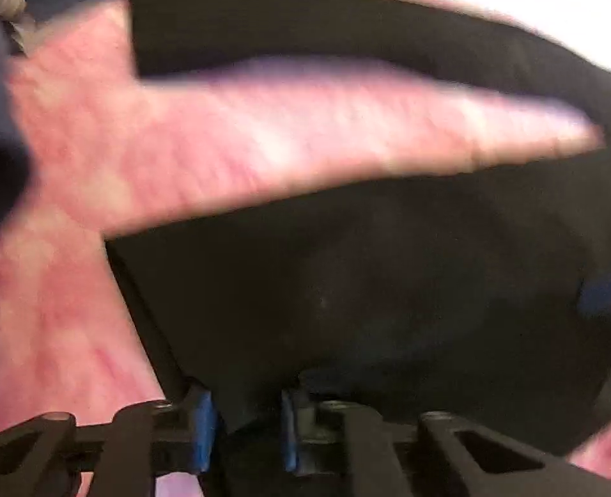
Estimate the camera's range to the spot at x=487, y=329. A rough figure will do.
Roughly 25 cm.
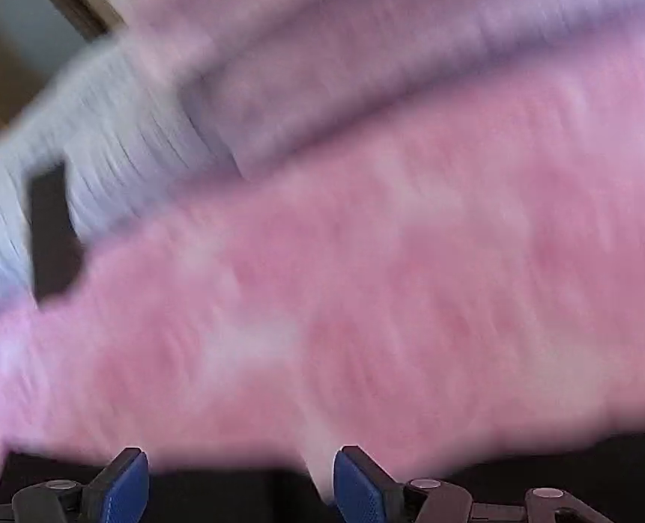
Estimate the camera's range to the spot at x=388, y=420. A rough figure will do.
Roughly 26 cm.
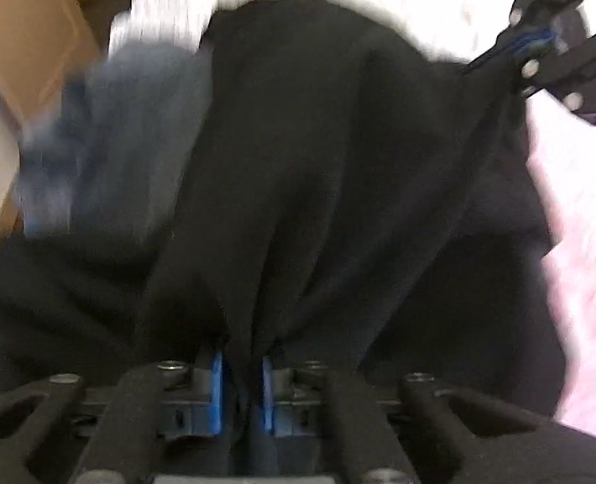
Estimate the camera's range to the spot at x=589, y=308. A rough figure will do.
Roughly 41 cm.
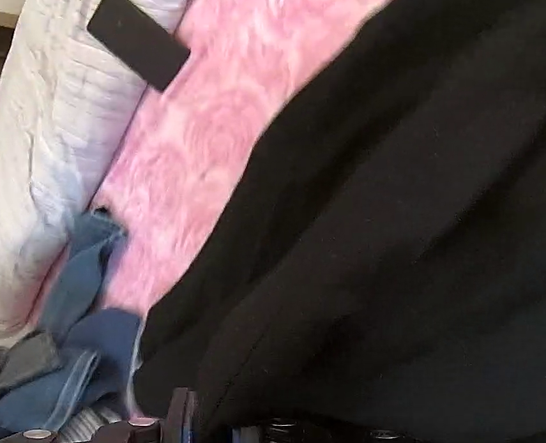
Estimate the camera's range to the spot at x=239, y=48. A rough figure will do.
Roughly 32 cm.
